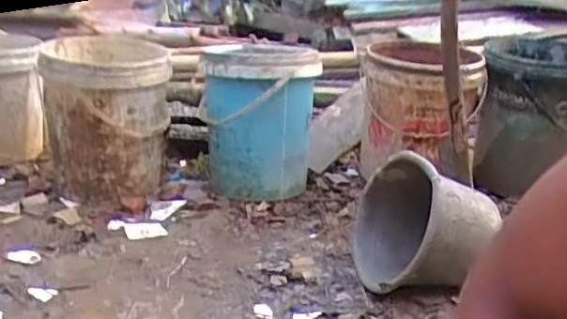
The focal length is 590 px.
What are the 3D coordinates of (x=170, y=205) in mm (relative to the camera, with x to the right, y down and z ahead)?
(-278, 112, 1453)

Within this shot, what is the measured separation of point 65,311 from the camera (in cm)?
105.7

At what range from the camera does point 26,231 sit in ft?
4.21

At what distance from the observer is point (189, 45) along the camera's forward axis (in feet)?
7.76

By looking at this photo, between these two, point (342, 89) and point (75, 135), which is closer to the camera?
point (75, 135)

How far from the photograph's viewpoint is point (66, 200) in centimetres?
146.0

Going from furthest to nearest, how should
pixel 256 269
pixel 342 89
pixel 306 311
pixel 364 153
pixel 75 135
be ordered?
pixel 342 89
pixel 364 153
pixel 75 135
pixel 256 269
pixel 306 311

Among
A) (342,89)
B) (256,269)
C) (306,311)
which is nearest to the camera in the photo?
(306,311)

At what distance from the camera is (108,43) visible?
160.7 cm

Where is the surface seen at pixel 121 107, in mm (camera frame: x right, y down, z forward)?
(-376, -121, 1375)

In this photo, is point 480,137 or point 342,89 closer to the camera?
point 480,137

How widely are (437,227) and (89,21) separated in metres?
2.21

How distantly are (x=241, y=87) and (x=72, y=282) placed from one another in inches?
24.11

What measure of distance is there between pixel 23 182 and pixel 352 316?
97.9 centimetres

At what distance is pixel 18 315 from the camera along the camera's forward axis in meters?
1.04

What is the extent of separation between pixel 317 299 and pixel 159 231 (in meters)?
0.41

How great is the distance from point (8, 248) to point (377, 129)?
93.7 centimetres

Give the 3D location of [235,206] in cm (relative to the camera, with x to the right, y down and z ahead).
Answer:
(-12.1, 11.9, 148.1)

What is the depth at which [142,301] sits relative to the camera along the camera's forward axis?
108.9 cm

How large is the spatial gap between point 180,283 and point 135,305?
0.353 ft

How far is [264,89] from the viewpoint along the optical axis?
146.0cm

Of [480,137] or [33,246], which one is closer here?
[33,246]

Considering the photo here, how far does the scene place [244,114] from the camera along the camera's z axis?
1.45m
